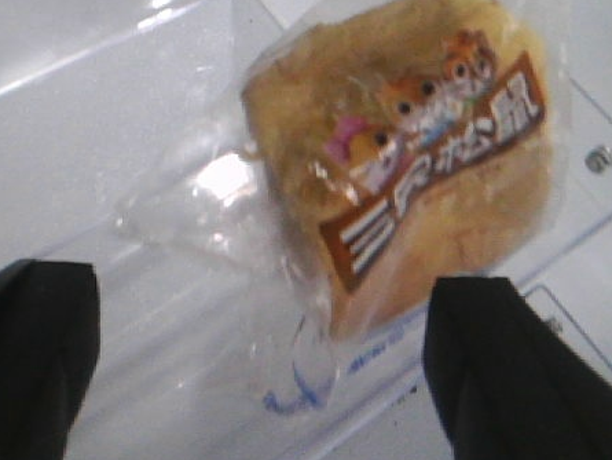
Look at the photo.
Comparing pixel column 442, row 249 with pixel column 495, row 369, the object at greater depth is pixel column 442, row 249.
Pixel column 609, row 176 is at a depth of 35.4 cm.
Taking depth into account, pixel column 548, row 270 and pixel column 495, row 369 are 25.5 cm apart.
